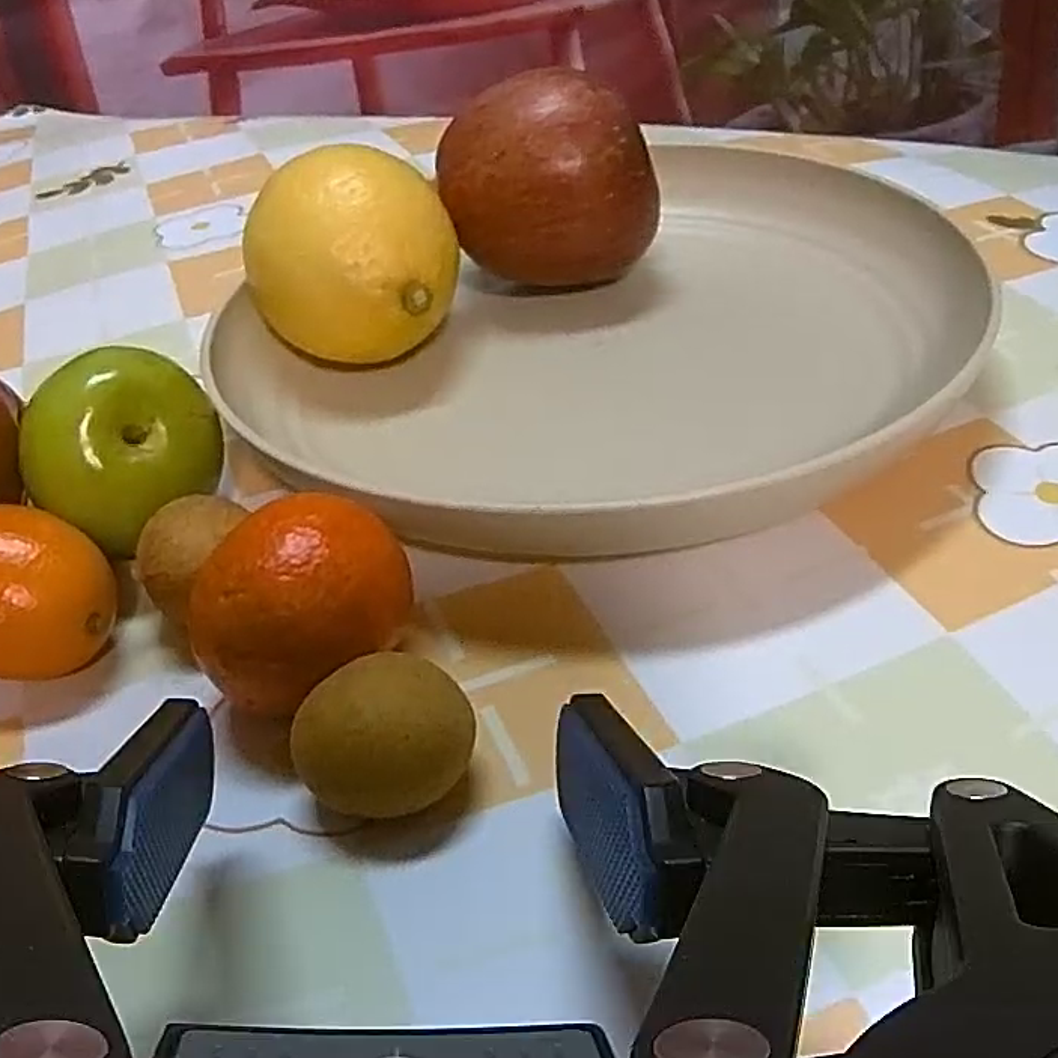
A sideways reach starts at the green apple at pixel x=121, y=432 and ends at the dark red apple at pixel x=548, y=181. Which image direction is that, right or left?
right

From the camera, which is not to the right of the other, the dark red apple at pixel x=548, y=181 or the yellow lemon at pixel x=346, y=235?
the yellow lemon

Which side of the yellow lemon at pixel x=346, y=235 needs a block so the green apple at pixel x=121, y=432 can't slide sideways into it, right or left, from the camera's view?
left

